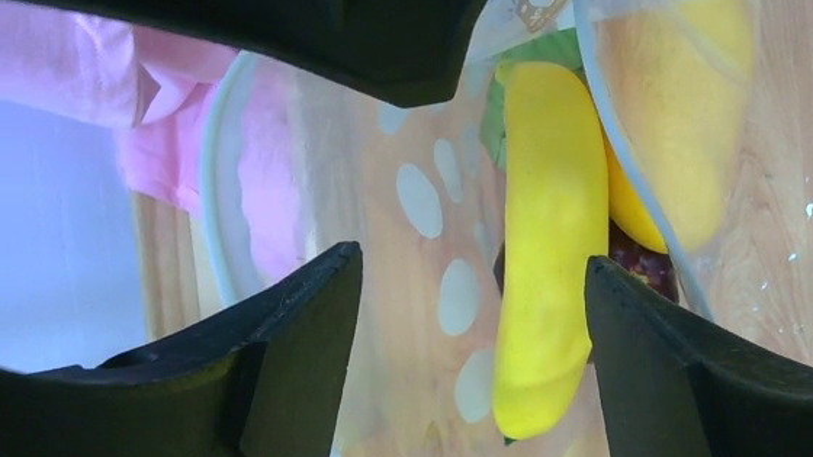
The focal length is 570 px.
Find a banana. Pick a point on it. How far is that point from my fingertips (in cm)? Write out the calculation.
Where the fingertips would meet: at (470, 260), depth ≈ 14.9 cm
Banana: at (556, 151), depth ≈ 19.2 cm
Ahead = object depth − fingertip depth = 19.2 − 14.9 = 4.3 cm
Right of the fingertips ≈ 2.9 cm
Down from the fingertips ≈ -3.1 cm
Total distance = √(ahead² + right² + down²) = √(4.3² + 2.9² + (-3.1)²) = 6.0 cm
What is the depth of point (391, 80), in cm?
10.4
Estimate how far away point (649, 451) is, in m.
0.093
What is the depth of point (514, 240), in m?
0.193
